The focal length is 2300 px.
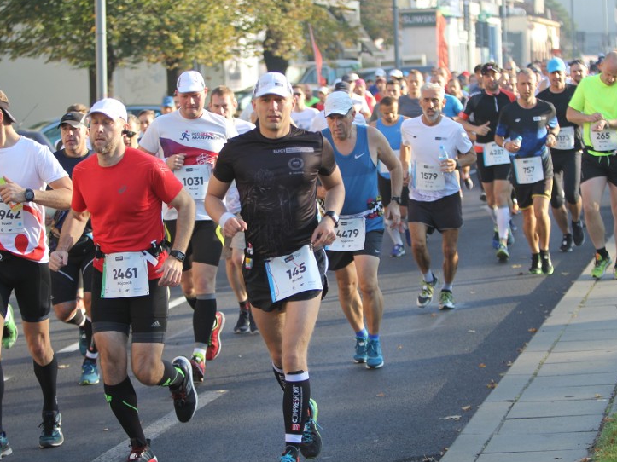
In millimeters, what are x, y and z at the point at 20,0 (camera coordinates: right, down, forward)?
(-5332, -4267, 42477)

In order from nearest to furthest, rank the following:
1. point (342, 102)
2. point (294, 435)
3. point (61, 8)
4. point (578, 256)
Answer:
point (294, 435) → point (342, 102) → point (578, 256) → point (61, 8)

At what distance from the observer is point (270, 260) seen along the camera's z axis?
1209 centimetres

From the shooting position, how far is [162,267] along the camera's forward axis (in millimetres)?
12351

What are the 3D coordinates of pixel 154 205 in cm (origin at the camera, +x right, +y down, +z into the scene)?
(-84, -14, 1252)

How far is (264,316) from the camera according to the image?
482 inches

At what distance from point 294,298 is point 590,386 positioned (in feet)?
8.13

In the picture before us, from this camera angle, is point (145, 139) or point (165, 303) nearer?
point (165, 303)

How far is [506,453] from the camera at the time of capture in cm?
1141

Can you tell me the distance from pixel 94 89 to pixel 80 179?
33.5 metres

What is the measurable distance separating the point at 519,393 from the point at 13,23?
3049cm

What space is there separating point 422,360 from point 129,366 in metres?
2.31

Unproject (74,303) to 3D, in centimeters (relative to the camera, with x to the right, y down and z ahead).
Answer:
(-171, 53, 1684)

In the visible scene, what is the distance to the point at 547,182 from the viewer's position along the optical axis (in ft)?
78.9

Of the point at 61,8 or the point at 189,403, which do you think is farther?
the point at 61,8

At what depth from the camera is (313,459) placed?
40.2 ft

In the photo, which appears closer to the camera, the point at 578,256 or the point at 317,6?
the point at 578,256

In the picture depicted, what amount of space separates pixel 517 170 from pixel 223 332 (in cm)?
534

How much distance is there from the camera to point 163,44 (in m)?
44.0

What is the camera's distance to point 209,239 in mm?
16677

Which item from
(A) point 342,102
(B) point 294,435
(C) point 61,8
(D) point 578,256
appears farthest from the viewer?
(C) point 61,8

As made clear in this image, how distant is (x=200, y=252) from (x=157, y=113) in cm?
2322

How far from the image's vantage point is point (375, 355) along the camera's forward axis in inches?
652
